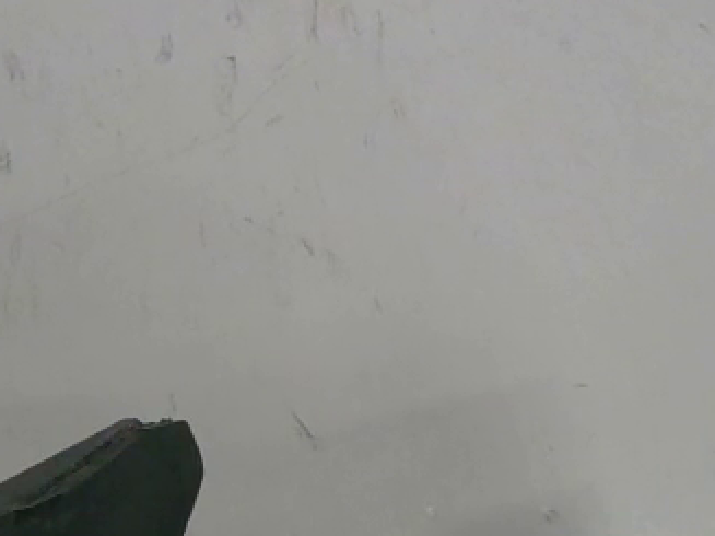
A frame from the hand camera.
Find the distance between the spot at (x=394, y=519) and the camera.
From where the picture was taken, the spot at (x=394, y=519) is about 19.9 cm away.
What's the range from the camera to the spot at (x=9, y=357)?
The image puts the spot at (x=9, y=357) at a depth of 21.4 cm.
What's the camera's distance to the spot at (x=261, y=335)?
The spot at (x=261, y=335) sits 21.7 cm from the camera.
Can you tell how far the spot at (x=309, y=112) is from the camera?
Judging by eye, the spot at (x=309, y=112) is 24.5 cm from the camera.
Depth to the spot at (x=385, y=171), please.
The distance between the lens and the spot at (x=385, y=171) is 23.8 cm.
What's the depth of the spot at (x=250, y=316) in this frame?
Seen from the camera, the spot at (x=250, y=316) lies at a depth of 22.0 cm.
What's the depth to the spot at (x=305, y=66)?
Measured from the camera, the spot at (x=305, y=66) is 25.1 cm away.
